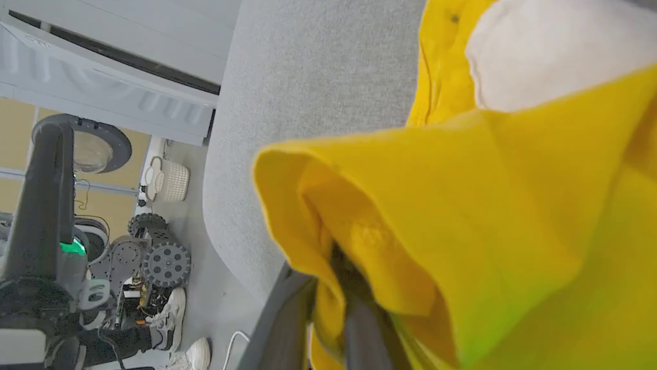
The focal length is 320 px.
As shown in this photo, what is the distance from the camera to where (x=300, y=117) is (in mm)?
227

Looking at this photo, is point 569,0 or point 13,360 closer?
point 569,0

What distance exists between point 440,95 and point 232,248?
23.1 centimetres

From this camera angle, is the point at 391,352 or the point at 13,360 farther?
the point at 13,360

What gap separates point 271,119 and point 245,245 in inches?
4.30

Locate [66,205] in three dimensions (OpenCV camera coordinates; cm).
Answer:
(-15.3, 1.2, 18.0)

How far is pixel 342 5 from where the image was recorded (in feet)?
0.688

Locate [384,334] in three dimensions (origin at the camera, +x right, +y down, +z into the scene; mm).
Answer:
(11, 30, 63)

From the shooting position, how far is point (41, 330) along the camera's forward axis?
6.30 inches

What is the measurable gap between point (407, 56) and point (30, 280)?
233 millimetres

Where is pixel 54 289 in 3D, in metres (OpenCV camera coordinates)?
(-0.155, 0.059, 0.172)

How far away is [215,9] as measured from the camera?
0.997m

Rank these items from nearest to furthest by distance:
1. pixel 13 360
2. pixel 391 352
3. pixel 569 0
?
pixel 391 352 → pixel 569 0 → pixel 13 360

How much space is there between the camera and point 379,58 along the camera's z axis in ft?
0.571

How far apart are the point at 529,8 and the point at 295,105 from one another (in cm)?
16.1

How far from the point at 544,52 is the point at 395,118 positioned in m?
0.070

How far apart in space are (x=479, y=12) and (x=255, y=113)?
0.208 metres

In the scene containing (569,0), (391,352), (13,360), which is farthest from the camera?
(13,360)

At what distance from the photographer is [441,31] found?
5.23 inches

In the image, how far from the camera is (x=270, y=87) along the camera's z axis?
272 millimetres

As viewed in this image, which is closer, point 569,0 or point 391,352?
point 391,352

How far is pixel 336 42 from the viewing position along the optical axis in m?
0.207

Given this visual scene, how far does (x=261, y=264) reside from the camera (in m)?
0.248
